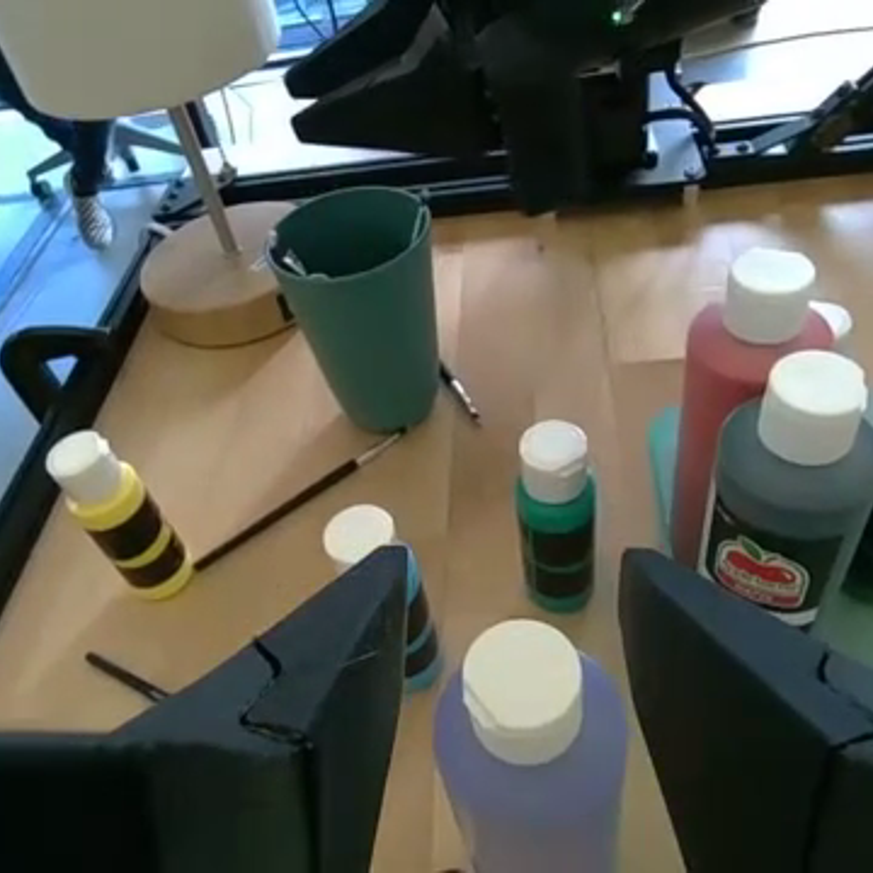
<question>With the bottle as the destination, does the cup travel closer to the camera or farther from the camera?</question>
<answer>closer</answer>
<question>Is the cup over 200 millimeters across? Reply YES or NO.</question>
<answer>NO</answer>
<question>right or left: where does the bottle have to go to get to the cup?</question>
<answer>left</answer>
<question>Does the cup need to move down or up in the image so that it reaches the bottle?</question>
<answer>down</answer>
